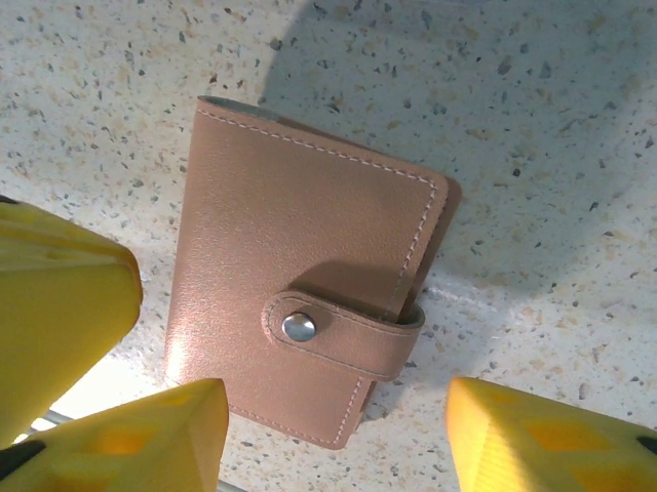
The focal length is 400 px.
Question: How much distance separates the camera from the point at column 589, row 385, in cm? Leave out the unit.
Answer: 12.5

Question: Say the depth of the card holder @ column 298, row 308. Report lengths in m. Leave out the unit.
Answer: 0.115

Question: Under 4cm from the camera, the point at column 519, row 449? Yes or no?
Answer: No

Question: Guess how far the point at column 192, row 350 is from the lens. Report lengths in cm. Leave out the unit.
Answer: 13.5

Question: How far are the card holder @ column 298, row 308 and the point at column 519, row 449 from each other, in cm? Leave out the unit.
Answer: 6.8

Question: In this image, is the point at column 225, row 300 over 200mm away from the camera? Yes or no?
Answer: No

